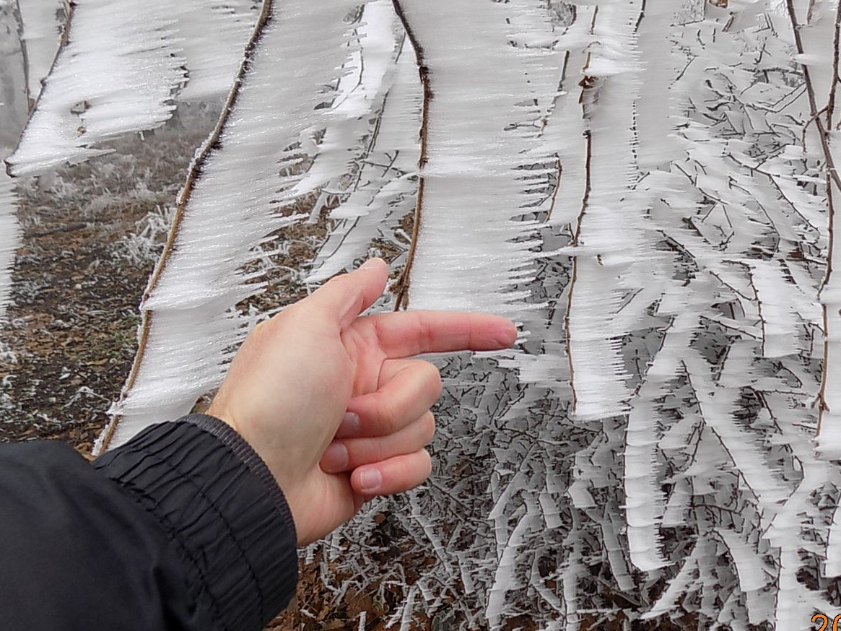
For this image, is the elasticated cuff at (216,517) less than 50 cm away from the camera?
Answer:
Yes.
Estimate how far from the lens the point at (481,268) is. In centimetres, please. A rough figure will do. Leave out the unit.
Answer:
33
How far away from the viewer does the point at (131,477) sit, in centimetres? A rough figure will do. Leave out the unit.
Answer:
33
Say the depth of the point at (151,488). In centimetres, please. A rough figure will do. Leave out the unit.
Answer:
33
Using depth, how far is the elasticated cuff at (216,517) from the point at (499,272), in centimetres? A rough figure will do. Leave out the unit.
Answer:
17
Using depth, how far is the point at (151,488) from the point at (481,268), in centimetres? A rough figure will do. Leave out the unit.
Answer:
18
How far away from the viewer does the point at (499,272) sit, in centimetres? A rough figure will do. Leave out the unit.
Answer:
33
